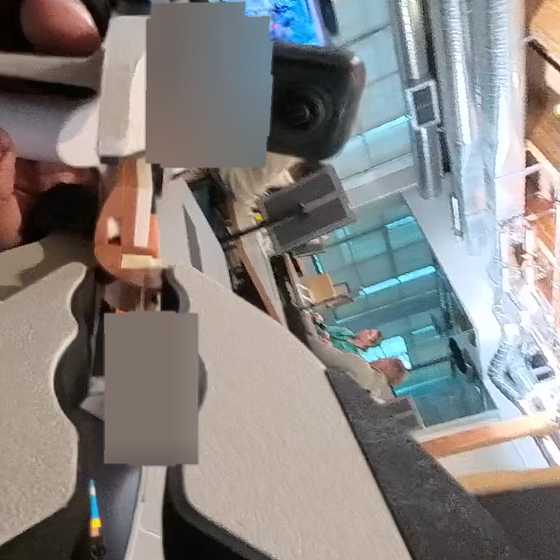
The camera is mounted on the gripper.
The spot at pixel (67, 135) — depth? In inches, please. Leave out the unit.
7.6
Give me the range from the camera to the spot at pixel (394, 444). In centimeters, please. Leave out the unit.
8.8
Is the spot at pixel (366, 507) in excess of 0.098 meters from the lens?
No
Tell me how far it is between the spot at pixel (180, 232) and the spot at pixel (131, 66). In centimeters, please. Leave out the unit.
58.7
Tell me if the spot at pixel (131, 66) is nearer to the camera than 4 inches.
No
